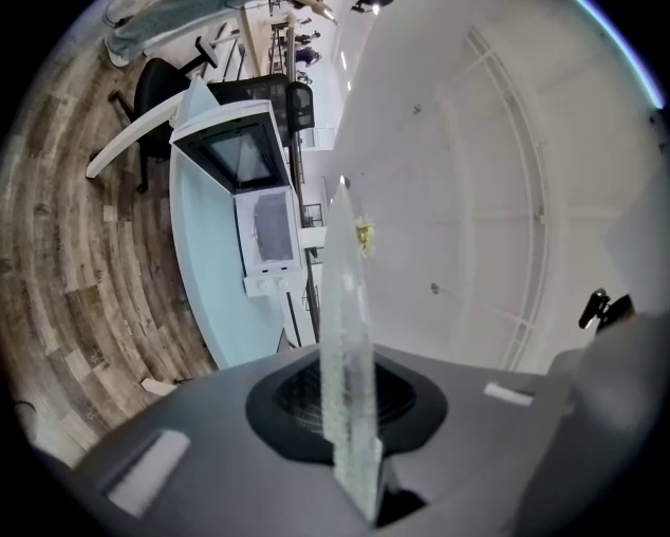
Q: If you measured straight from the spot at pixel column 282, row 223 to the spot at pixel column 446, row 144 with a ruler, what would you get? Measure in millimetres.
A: Roughly 3264 millimetres
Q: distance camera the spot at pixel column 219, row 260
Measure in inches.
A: Roughly 17.2 inches
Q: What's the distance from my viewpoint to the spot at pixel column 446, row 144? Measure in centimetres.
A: Roughly 201.1 centimetres
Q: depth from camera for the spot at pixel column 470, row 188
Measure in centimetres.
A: Roughly 191.5 centimetres
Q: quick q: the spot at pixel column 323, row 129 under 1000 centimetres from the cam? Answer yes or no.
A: Yes
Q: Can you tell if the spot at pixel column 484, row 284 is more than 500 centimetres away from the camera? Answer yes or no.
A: No
